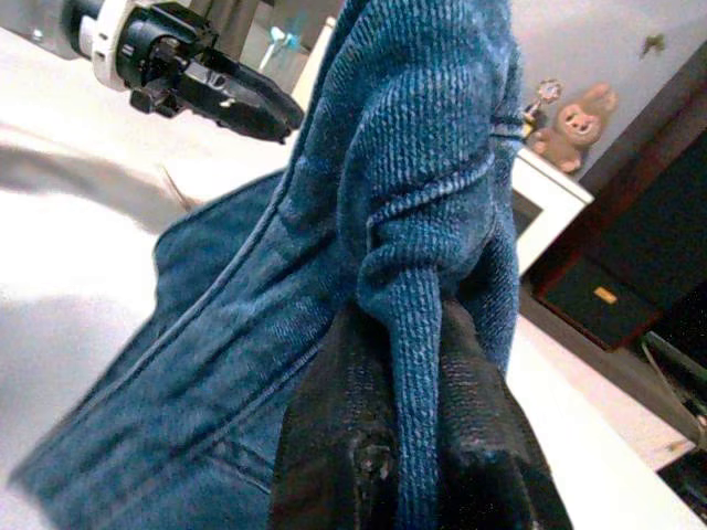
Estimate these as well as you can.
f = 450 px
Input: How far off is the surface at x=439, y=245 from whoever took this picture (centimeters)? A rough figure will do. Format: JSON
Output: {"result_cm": 7}
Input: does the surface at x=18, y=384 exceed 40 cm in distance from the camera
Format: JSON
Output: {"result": false}
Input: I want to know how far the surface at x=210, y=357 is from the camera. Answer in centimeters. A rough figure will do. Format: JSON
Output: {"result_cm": 12}
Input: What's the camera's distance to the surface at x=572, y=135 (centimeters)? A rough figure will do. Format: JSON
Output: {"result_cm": 113}
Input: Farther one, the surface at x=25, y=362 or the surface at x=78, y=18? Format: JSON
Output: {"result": "surface at x=78, y=18"}
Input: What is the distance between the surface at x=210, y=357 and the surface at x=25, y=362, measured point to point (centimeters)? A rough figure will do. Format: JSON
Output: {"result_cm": 15}
